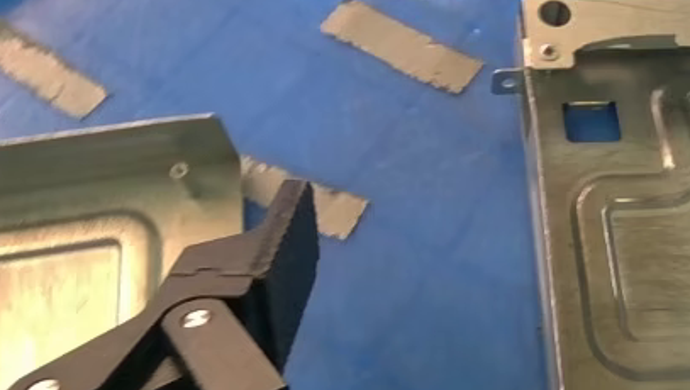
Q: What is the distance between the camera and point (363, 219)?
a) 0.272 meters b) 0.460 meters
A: a
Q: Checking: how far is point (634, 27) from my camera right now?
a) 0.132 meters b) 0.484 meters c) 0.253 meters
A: c
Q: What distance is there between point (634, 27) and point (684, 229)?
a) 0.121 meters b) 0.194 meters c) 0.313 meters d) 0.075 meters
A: d
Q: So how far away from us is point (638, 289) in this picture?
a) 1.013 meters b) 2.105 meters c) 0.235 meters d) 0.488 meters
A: c
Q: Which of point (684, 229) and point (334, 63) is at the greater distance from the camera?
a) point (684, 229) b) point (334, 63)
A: b
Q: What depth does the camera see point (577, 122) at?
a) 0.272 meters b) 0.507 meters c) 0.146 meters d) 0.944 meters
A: a
